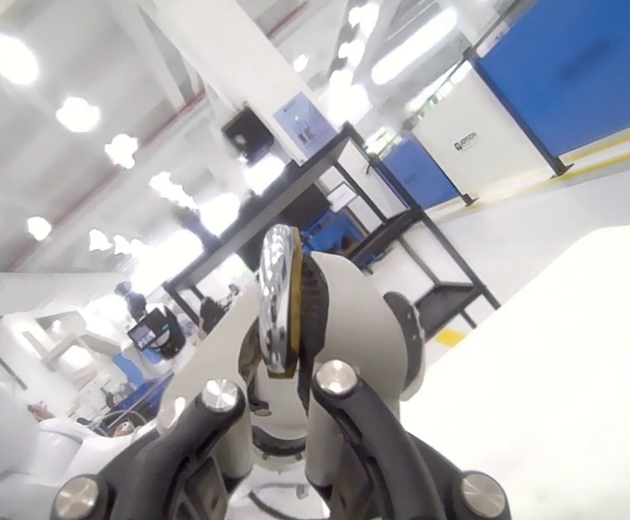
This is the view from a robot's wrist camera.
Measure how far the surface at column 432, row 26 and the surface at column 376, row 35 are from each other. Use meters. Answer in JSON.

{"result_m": 0.718}

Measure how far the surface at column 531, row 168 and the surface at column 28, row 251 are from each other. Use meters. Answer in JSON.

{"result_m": 6.411}

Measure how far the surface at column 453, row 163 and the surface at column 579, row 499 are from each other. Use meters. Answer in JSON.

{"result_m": 4.291}

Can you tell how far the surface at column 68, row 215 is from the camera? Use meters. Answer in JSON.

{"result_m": 5.670}

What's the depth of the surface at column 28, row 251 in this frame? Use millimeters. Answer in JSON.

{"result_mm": 5555}

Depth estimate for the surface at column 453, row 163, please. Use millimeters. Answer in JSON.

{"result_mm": 4246}

